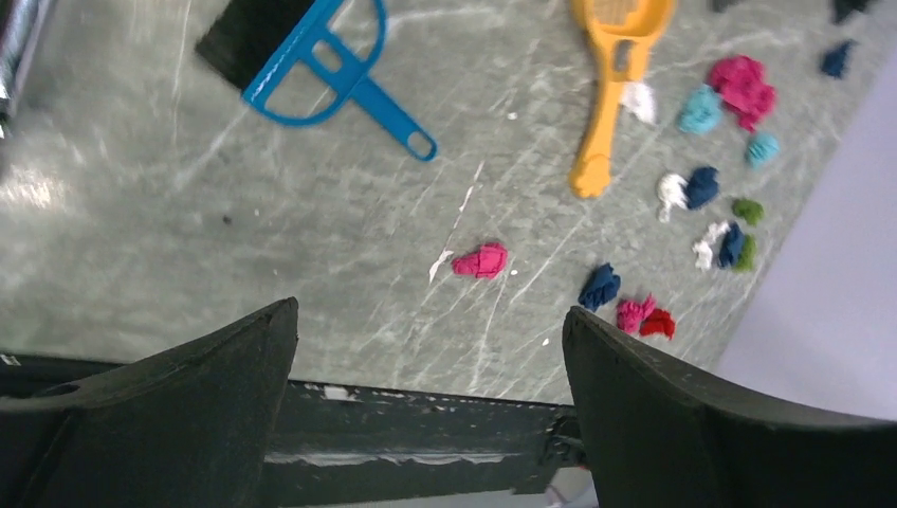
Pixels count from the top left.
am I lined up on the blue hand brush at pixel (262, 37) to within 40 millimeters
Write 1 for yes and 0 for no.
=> 0
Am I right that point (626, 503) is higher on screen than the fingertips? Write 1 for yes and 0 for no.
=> 0
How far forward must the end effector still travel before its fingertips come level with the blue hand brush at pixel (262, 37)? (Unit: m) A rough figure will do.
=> 0.18 meters
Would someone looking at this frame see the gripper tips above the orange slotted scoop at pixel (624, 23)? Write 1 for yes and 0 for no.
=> 0
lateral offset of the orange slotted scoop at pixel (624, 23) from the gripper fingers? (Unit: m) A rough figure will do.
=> Right 0.15 meters
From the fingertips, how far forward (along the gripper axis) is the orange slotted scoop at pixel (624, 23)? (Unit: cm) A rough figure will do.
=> 31 centimeters
